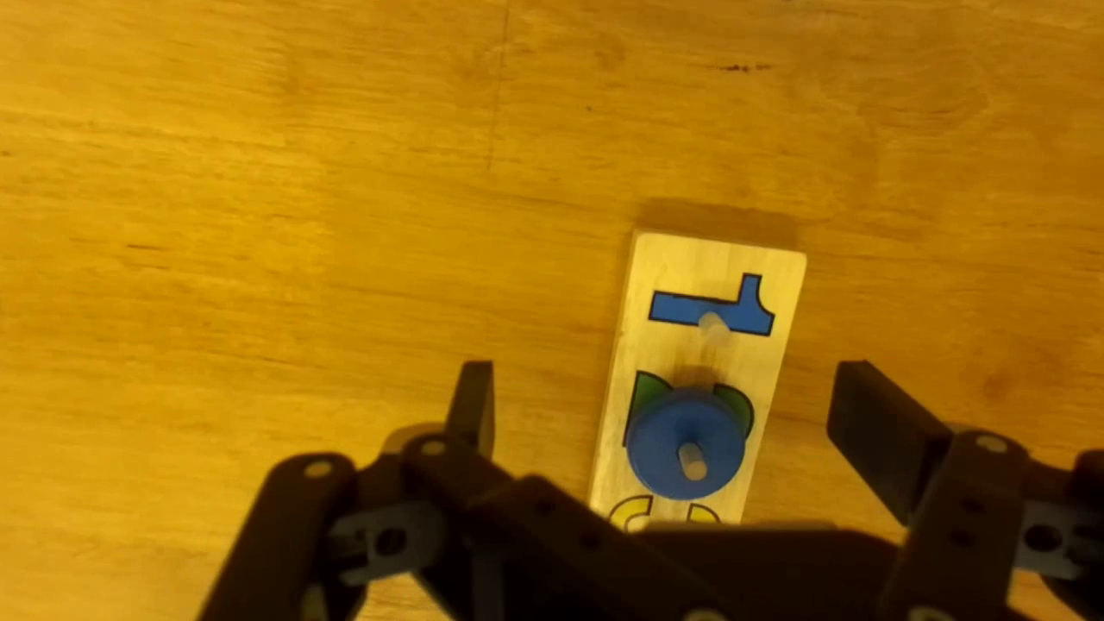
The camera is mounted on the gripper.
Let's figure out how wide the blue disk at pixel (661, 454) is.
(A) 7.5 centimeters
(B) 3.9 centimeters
(B)
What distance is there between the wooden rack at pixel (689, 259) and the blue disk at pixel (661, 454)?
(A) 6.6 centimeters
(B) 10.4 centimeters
(A)
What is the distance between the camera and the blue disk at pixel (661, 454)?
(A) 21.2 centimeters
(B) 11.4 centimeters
(A)
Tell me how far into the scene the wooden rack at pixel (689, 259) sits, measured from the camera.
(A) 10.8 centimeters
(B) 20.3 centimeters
(B)
